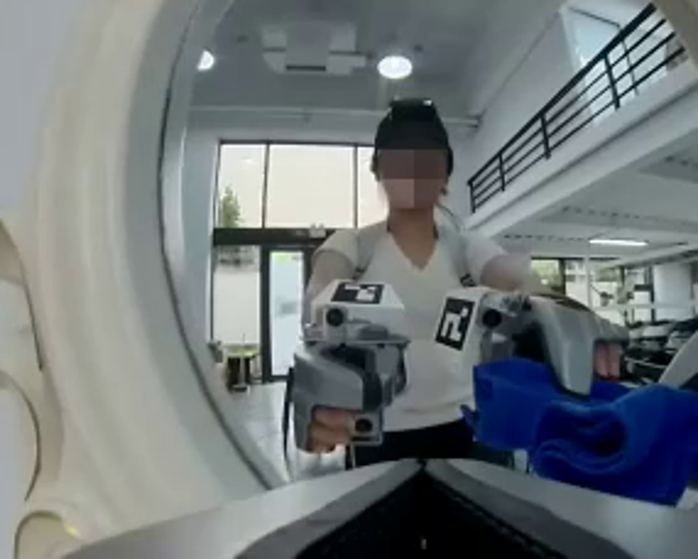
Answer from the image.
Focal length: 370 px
For my depth test, please say which of pixel 292,84 and pixel 356,538 is the farther object.
pixel 292,84
From where this photo was taken, how far away is pixel 660,91? (in inches) No need to be exact.
82
Given pixel 91,361 and pixel 346,525, return the one farther from the camera.
pixel 91,361
How much distance separates the camera from pixel 145,449? (in inches) No need to be exact.
5
Range to pixel 155,361? (in inches) No need to be exact.
5
